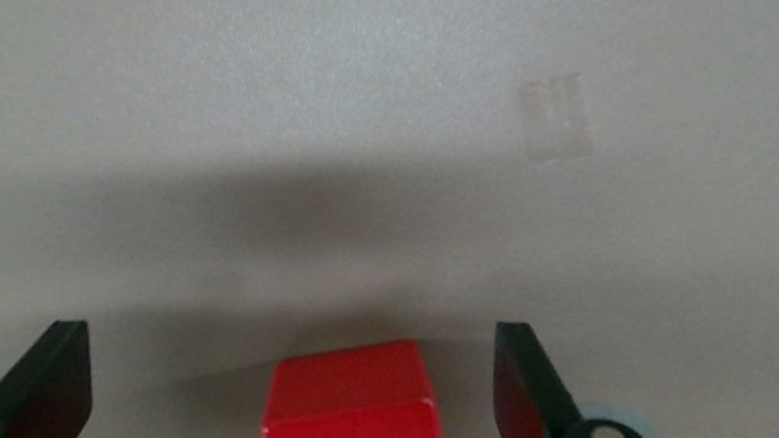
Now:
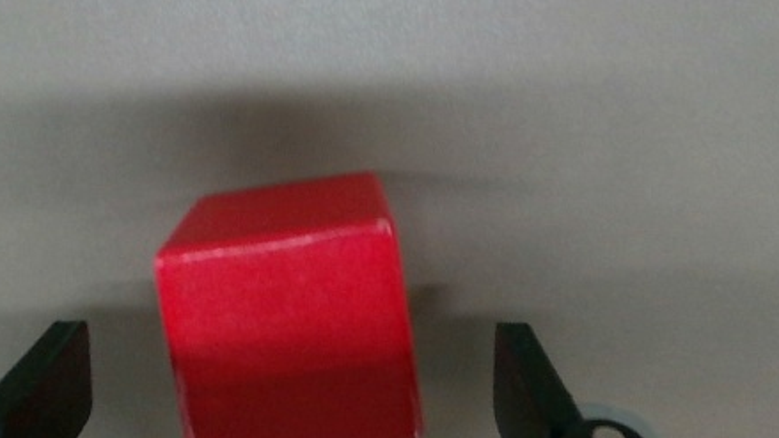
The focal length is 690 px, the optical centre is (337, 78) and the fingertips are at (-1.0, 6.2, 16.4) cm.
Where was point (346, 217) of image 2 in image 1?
[398, 391]
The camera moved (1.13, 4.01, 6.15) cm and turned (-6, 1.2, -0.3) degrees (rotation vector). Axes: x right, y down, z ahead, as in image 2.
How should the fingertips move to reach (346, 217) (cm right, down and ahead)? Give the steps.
Match in image 1: (398, 391)
Lens distortion: small
With the camera's turn undone = (398, 391) rotated by (6, -1.2, 0.3) degrees = (380, 307)
Disparity in y = 307 − 217 = 90 px
Pixels from centre = 307 − 78 = 229 px
Depth = (focal length × move down − pixels from centre × move ahead) / disparity = (690 × 4.01 − 229 × 6.15) / 90 = (2766.9 − 1408.35) / 90 = 1358.55 / 90 = 15.1 cm
Right of the camera = (x − centre x) × depth / focal length = (346 − 337) × 15.1 / 690 = 0.2 cm
Down from the camera = (y − centre y) × depth / focal length = (217 − 78) × 15.1 / 690 = 3.0 cm
From the fingertips = (right, down, depth) − fingertips = (0.2, 3.0, 15.1) − (-1.0, 6.2, 16.4) = (1.2, -3.2, -1.3) cm
Between the fingers? no
